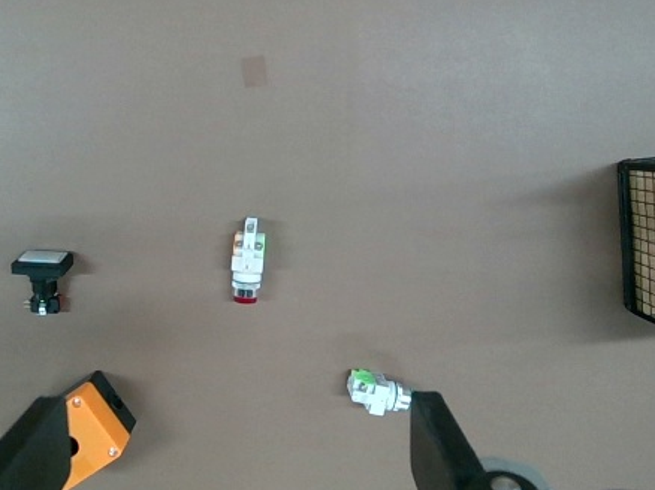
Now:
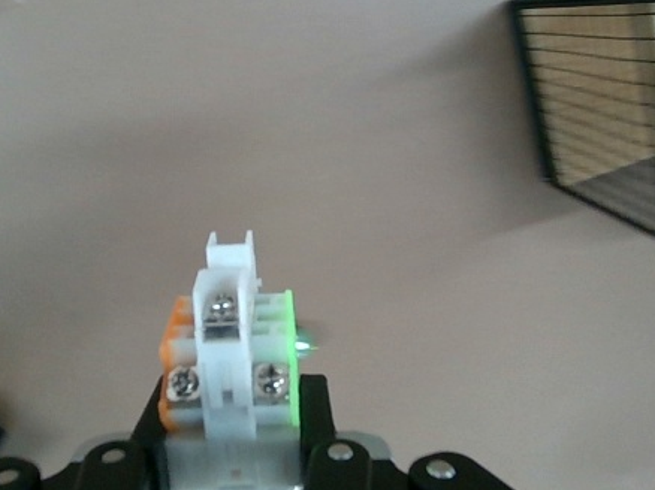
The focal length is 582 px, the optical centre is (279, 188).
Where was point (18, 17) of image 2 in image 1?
[262, 93]
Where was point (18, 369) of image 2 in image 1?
[166, 367]
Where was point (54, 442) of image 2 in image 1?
[172, 441]
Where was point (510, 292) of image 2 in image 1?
[584, 397]
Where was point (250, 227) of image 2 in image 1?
[387, 291]
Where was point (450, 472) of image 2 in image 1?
on the gripper
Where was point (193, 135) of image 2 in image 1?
[363, 208]
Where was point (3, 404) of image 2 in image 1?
[143, 395]
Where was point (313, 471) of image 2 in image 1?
on the gripper
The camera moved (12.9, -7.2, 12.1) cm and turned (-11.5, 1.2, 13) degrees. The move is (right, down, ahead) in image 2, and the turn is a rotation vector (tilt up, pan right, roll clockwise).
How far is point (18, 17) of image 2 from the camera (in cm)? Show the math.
In image 1: (262, 93)
Lens distortion: small
Corrected for the turn = (262, 93) rotated by (11.5, -1.2, -13) degrees = (213, -24)
Parallax in x = 213 − 18 = 195 px
Pixels from centre = 213 − 279 = -66 px
Depth = (focal length × move right − pixels from centre × move ahead) / parallax = (582 × 12.9 − (-66) × 12.1) / 195 = (7507.8 − (-798.6)) / 195 = 8306.4 / 195 = 42.6 cm
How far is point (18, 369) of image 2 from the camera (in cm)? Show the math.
In image 1: (166, 367)
Lens distortion: small
Corrected for the turn = (166, 367) rotated by (11.5, -1.2, -13) degrees = (187, 267)
Parallax in x = 187 − 18 = 169 px
Pixels from centre = 187 − 279 = -92 px
Depth = (focal length × move right − pixels from centre × move ahead) / parallax = (582 × 12.9 − (-92) × 12.1) / 169 = (7507.8 − (-1113.2)) / 169 = 8621 / 169 = 51.0 cm
